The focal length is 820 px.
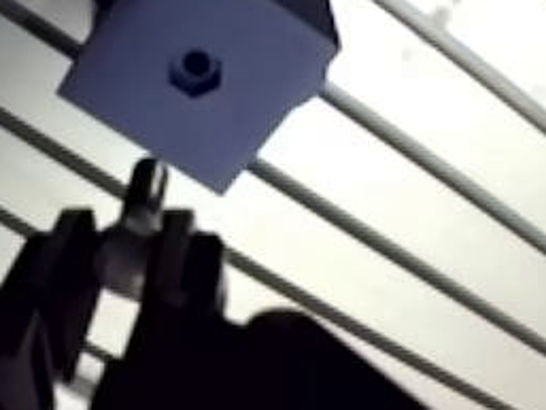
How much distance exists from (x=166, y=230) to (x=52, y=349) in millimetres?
34

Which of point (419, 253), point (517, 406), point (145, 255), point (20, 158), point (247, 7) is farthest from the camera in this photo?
point (517, 406)

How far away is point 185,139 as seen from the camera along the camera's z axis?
297 mm

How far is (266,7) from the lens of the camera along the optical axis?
271 mm

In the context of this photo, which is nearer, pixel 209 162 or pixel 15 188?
pixel 209 162

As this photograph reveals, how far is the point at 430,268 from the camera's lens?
16.67 inches

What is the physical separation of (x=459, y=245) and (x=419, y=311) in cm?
4.6

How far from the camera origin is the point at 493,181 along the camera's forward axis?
38.9 centimetres

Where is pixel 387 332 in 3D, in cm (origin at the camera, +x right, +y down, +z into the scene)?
(6.2, 7.0, 43.9)

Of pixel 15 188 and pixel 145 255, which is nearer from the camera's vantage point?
pixel 145 255

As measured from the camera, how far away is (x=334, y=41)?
280 mm

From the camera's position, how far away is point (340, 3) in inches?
13.48

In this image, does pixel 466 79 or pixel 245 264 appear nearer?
pixel 466 79

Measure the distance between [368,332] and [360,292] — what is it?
0.113 feet

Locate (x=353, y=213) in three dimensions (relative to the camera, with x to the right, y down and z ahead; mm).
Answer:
(39, 4, 398)

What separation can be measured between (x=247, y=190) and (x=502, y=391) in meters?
0.205

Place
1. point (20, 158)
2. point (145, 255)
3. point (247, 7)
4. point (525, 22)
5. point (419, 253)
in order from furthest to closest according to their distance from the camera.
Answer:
point (419, 253), point (20, 158), point (525, 22), point (247, 7), point (145, 255)

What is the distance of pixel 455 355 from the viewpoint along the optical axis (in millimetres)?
449

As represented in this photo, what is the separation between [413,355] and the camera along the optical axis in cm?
45.8

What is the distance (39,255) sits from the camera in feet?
0.492

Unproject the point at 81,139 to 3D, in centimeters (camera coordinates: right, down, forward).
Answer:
(-9.0, -3.1, 37.6)

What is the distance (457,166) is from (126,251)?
24.7 centimetres

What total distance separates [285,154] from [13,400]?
0.273 metres
